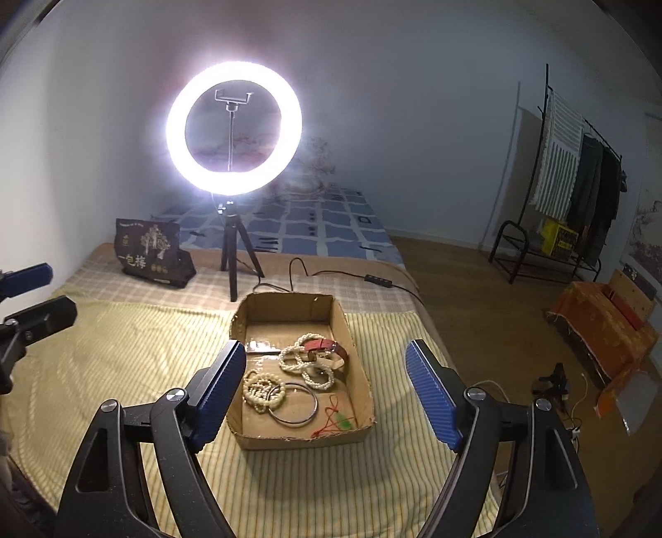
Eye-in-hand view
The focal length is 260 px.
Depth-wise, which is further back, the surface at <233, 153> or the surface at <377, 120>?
The surface at <377, 120>
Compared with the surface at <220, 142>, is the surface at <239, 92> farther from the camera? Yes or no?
No
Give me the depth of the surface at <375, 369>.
38.9 cm
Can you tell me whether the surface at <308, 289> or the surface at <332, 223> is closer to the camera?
The surface at <308, 289>
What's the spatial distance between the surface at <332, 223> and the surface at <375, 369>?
73.2 cm
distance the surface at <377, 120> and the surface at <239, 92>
139.3 cm
